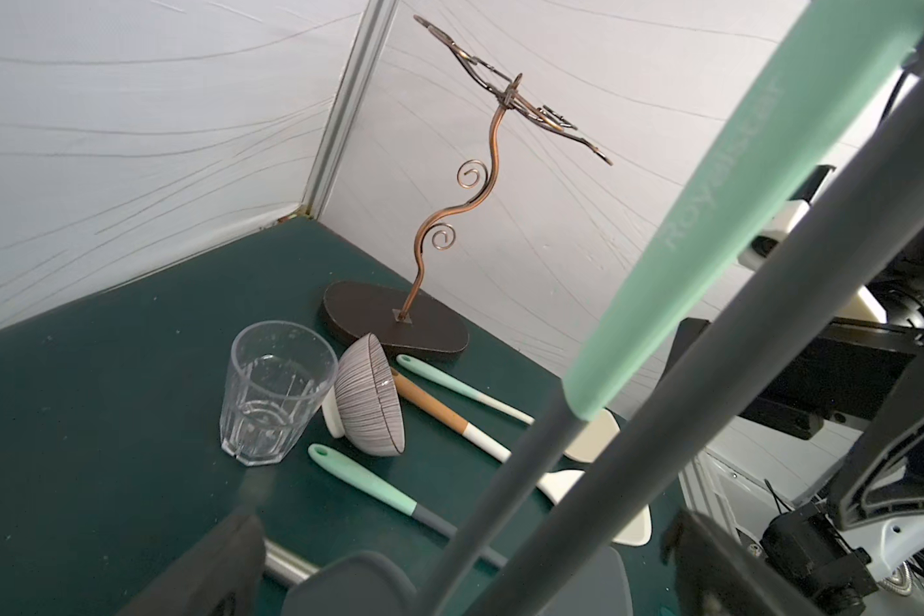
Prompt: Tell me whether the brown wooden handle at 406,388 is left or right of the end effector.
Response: left

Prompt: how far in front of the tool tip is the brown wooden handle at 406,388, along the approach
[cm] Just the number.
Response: 33.7

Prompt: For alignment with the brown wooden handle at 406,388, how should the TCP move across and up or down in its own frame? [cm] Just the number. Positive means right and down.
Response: (-6.9, 23.6)

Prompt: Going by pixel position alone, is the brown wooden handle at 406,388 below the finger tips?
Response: no

